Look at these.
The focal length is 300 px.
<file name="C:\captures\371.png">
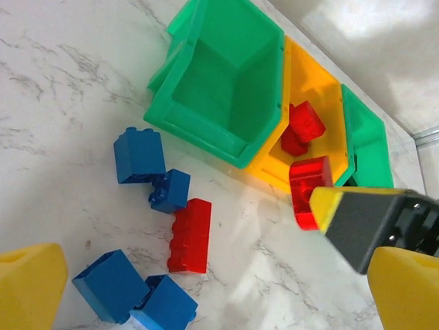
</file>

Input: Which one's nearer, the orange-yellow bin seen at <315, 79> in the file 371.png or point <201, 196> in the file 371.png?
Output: point <201, 196> in the file 371.png
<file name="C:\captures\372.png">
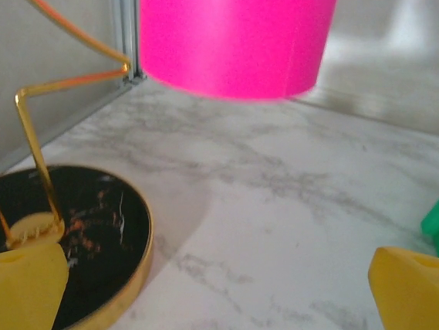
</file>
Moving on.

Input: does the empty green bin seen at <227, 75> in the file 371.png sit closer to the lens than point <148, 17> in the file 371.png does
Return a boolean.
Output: false
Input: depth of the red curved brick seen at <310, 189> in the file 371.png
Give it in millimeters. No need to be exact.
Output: about 246 millimetres
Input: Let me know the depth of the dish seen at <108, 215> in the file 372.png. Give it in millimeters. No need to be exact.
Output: about 220 millimetres
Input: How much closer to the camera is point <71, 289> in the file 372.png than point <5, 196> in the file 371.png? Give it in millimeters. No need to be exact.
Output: 36 millimetres
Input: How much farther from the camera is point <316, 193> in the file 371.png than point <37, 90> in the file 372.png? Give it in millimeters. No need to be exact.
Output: 82 millimetres
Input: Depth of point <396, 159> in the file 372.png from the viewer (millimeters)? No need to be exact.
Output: about 371 millimetres
